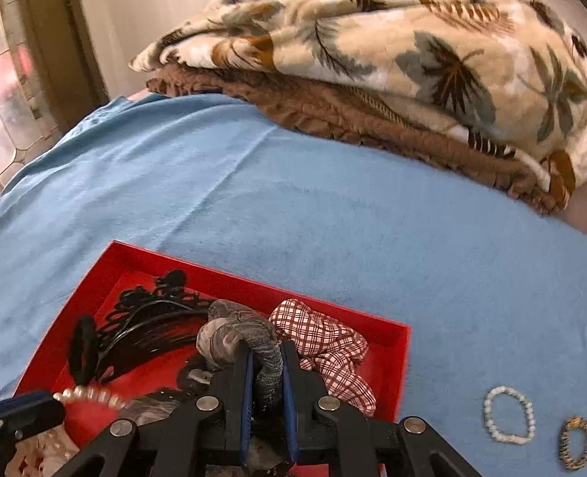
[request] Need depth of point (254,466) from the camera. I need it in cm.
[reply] 7.9
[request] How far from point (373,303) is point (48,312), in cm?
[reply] 29.4
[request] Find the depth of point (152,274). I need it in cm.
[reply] 21.1
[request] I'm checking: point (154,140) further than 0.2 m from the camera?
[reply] yes
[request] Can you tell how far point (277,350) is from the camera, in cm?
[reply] 10.4
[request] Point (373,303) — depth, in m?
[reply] 0.210
